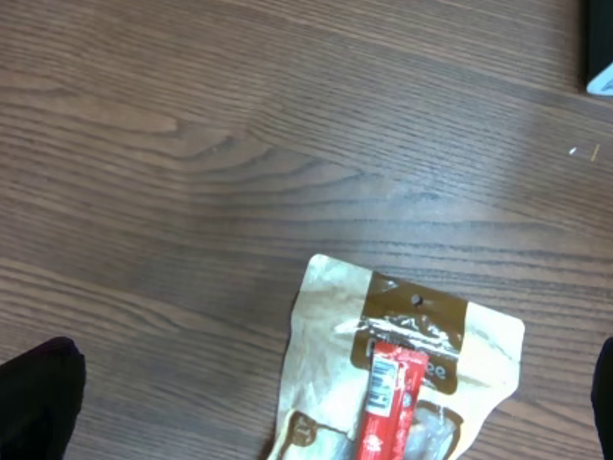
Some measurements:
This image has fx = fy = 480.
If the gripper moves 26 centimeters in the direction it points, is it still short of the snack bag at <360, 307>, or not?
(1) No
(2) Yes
(1) No

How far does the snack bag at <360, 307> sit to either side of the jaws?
Right: 1.9 centimeters.

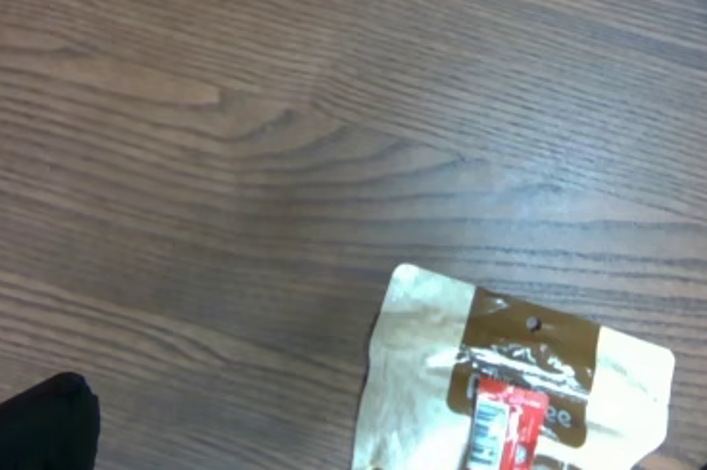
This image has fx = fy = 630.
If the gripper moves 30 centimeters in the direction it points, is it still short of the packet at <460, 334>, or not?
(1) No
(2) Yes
(1) No

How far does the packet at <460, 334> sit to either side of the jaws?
Right: 1.9 centimeters.

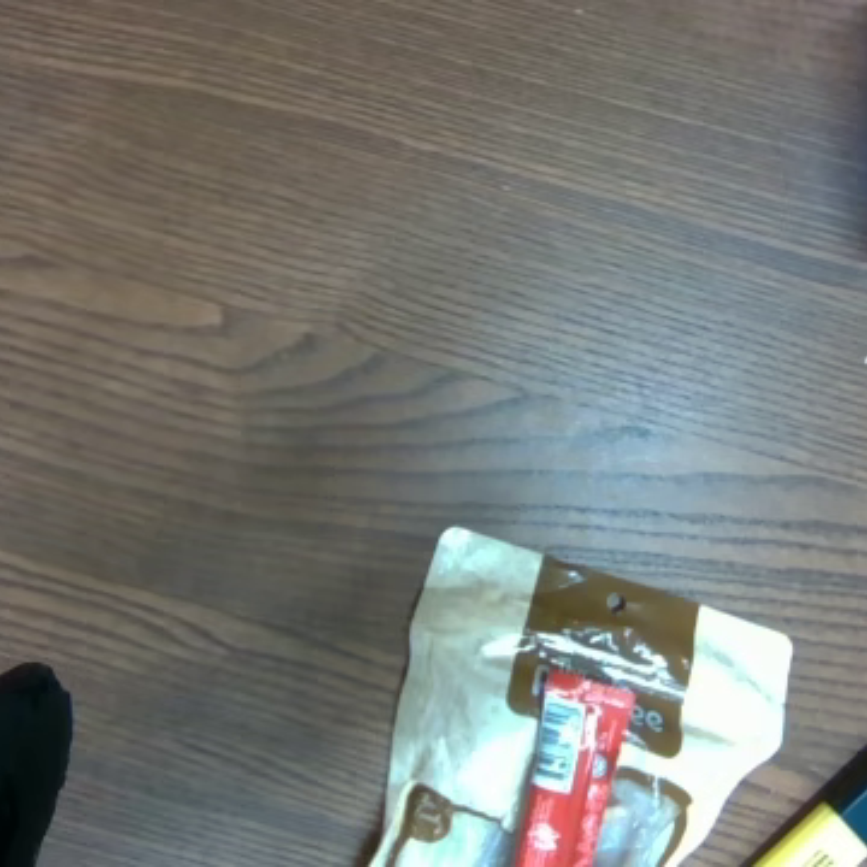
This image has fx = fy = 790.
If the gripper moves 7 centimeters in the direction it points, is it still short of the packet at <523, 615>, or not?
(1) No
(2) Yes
(2) Yes

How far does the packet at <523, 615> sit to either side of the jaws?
Right: 1.9 centimeters.

